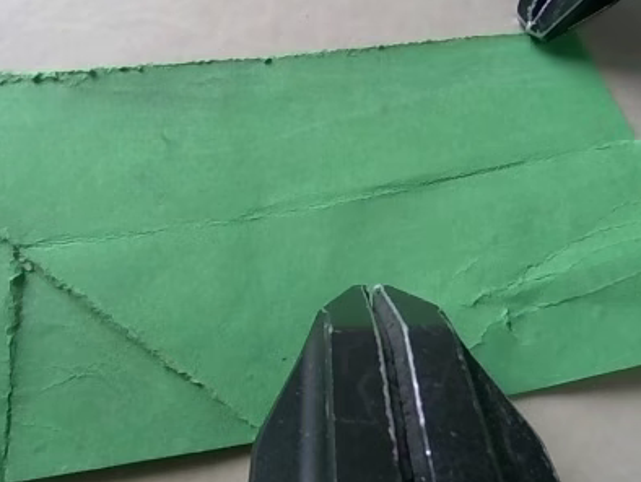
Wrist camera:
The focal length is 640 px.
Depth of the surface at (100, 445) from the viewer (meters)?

0.088 m.

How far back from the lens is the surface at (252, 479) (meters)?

0.063 m.

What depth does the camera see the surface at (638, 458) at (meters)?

0.100 m.

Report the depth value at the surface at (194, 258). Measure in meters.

0.106 m.

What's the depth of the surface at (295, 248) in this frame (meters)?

0.110 m.

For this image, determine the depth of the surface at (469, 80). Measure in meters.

0.135 m.

